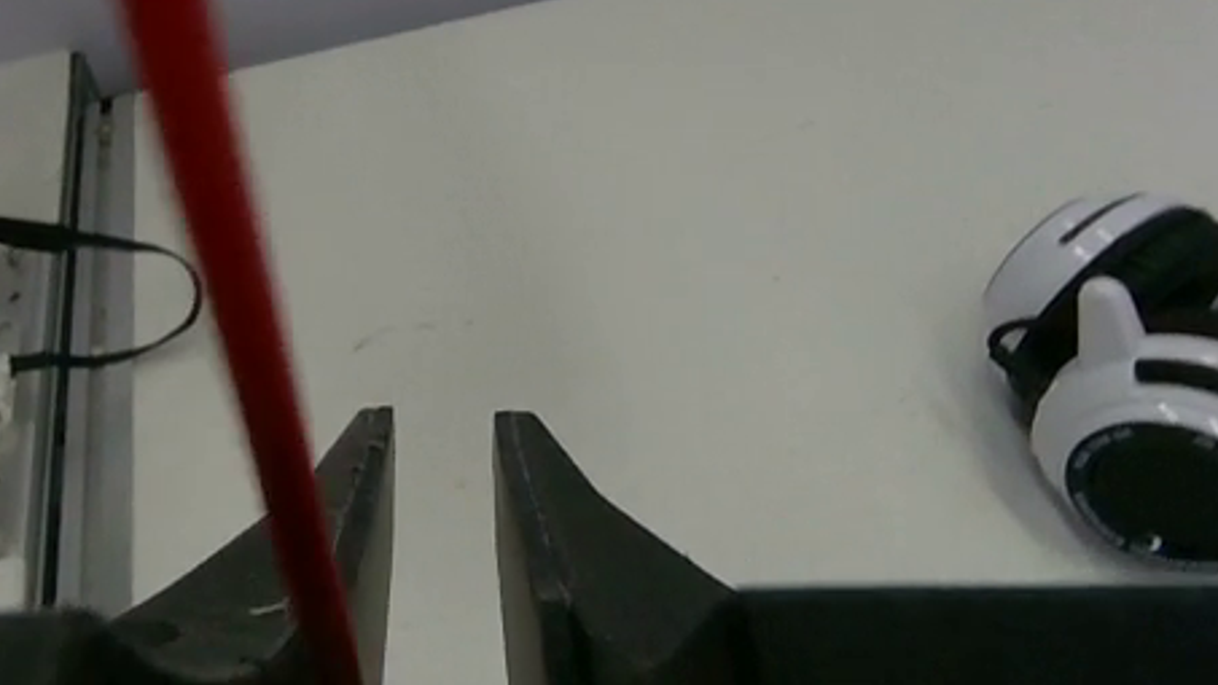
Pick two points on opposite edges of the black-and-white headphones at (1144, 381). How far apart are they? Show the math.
Physical size: about 13.4 cm
Edges: (1144, 194), (1144, 557)
Apparent size = 557 - 194 = 363 px
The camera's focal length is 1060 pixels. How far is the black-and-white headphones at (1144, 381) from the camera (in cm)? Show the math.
Distance from the camera = focal length * physical size / apparent size = 1060 * 13.4 / 363 = 39.1 cm
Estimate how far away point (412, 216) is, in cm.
58.3
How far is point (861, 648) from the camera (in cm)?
3.6
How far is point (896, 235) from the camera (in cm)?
53.0
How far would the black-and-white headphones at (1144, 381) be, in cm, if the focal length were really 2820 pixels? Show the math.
Distance from the camera = focal length * physical size / apparent size = 2820 * 13.4 / 363 = 104.1 cm
